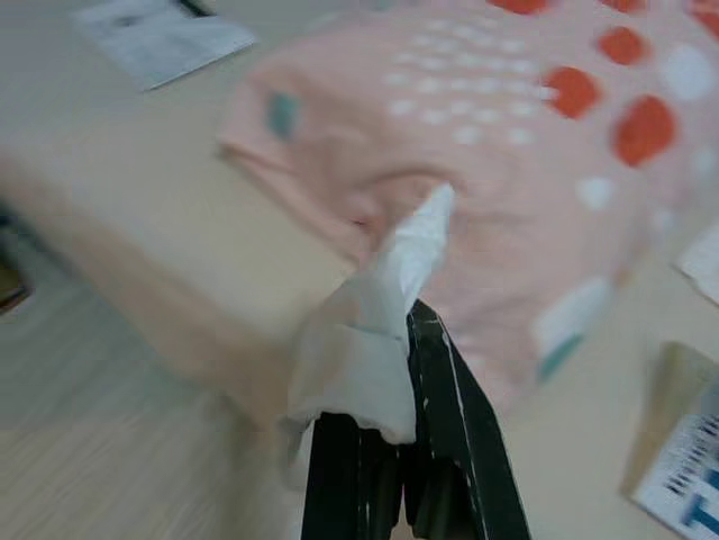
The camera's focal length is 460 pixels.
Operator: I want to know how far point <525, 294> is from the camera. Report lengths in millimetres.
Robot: 323 millimetres.
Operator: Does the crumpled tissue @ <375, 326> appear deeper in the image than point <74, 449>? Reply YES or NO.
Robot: NO.
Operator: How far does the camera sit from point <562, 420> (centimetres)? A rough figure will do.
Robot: 36 centimetres.
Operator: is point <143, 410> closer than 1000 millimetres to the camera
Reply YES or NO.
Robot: YES.
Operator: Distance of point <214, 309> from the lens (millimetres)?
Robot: 418 millimetres.
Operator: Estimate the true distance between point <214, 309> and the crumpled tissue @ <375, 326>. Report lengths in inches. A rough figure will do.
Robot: 15 inches.
